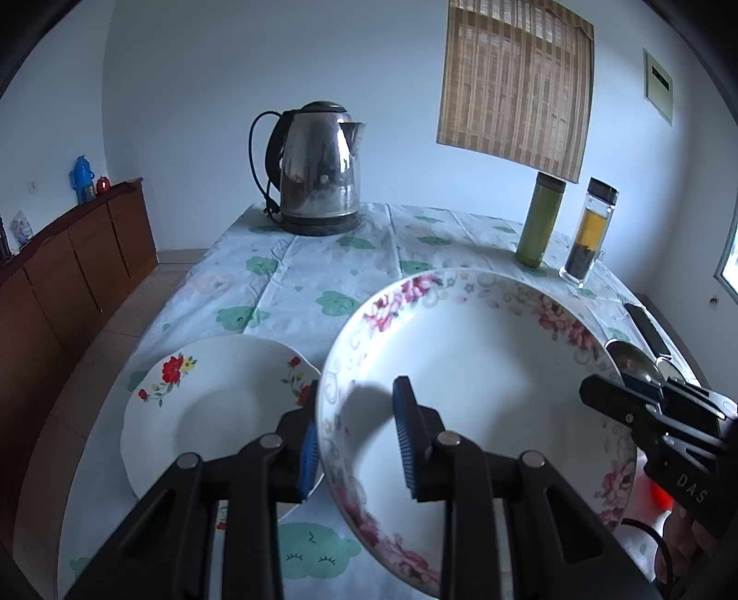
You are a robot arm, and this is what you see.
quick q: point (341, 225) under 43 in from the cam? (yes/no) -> Yes.
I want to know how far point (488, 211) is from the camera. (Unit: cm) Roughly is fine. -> 173 cm.
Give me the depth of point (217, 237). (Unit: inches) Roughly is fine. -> 74 in.
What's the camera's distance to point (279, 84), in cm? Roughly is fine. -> 121 cm.
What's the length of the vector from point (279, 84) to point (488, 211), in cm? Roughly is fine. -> 161 cm.
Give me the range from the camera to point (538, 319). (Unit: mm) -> 156 mm.
